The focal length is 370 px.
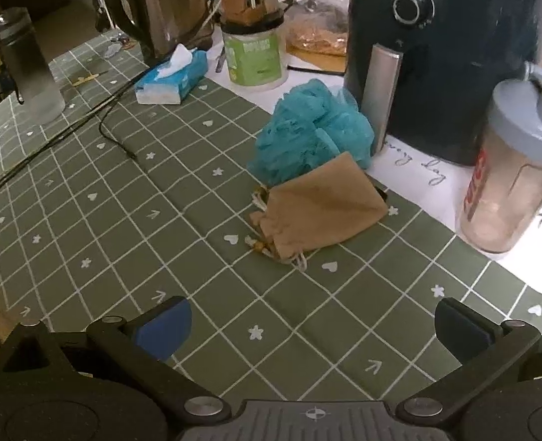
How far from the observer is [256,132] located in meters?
0.48

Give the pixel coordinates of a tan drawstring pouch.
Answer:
(325, 208)

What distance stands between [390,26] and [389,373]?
329 millimetres

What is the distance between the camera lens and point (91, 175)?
0.47m

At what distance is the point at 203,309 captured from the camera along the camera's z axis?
13.12 inches

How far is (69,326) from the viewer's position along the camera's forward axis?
33.3cm

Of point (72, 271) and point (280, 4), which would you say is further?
point (280, 4)

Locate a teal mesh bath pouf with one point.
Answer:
(315, 133)

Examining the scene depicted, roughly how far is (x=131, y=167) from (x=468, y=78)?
16.25 inches

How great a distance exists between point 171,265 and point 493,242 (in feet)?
1.04

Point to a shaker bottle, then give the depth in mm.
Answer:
(519, 168), 233 mm

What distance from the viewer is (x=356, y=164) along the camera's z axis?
0.33m

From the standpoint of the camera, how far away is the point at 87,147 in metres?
0.51

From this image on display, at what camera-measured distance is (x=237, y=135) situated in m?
0.48

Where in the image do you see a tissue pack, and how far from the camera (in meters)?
(175, 76), 0.533 meters

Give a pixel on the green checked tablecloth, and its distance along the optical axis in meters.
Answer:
(120, 213), 0.419 meters

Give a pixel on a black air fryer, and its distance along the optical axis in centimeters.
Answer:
[450, 33], 29.2 centimeters

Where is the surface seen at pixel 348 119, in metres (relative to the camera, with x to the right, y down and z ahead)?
(0.072, -0.095, 0.339)

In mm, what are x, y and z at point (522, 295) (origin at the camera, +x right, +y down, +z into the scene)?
(240, 75, 297)

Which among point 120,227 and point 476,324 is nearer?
point 476,324

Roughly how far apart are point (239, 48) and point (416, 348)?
1.441 feet

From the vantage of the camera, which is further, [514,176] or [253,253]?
[253,253]

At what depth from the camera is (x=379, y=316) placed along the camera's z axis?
1.011 ft
